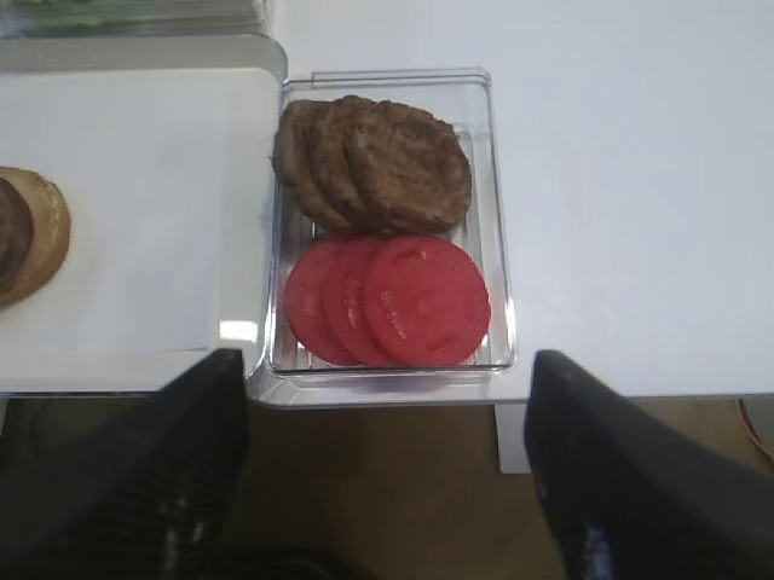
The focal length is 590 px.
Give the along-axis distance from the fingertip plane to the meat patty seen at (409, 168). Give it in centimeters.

25.3 centimeters

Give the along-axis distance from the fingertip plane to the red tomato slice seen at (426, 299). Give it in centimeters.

21.2 centimeters

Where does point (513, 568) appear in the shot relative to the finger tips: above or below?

Below

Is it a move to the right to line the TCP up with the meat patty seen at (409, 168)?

Yes

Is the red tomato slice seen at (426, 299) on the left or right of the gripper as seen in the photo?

Right

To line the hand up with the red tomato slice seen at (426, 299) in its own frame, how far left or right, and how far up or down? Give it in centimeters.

2.3 centimeters to the right, then 7.5 centimeters down

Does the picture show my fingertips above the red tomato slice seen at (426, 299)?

No

